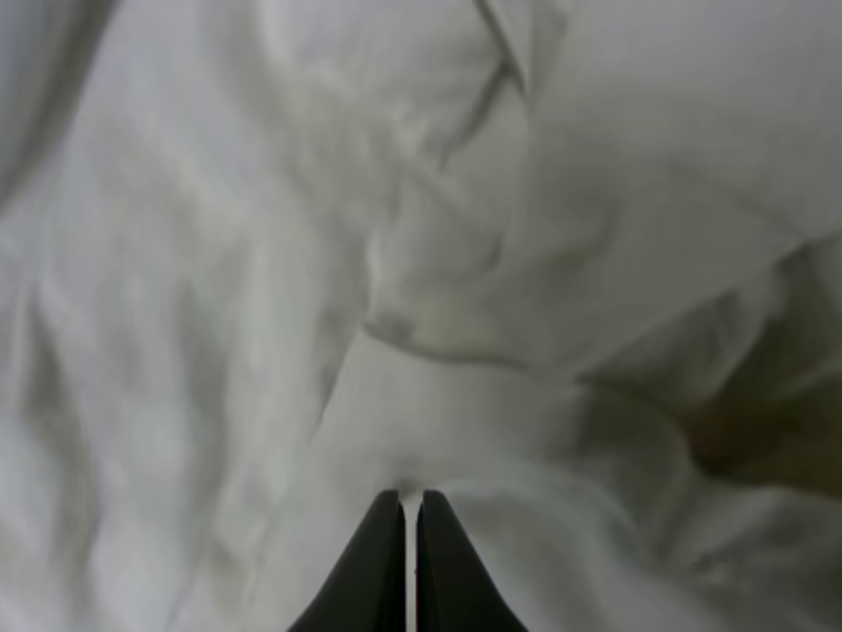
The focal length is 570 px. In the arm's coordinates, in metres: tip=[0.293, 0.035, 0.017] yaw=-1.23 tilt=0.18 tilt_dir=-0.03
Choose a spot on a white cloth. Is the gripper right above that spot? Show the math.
White cloth: at (518, 253)
Going straight down, the gripper lands at: (404, 448)
Error right in the picture ≈ 0.023 m
Error up in the picture ≈ 0.040 m
Picture right, in the arm's axes = (cos(yaw), sin(yaw)) = (cos(-1.23), sin(-1.23)) = (0.334, -0.942)
Picture up, in the arm's axes = (-sin(yaw), cos(yaw)) = (0.942, 0.334)
Move = error right * picture right + error up * picture up = 0.023 * (0.334, -0.942) + 0.040 * (0.942, 0.334) = (0.045, -0.008) m
New position = tip + move = (0.293, 0.035) + (0.045, -0.008) = (0.338, 0.027) m
Length of the move = sqrt(0.045^2 + (-0.008)^2) = 0.046 m
Lined up (within 0.02 m)? 0.046 >= 0.02, so no
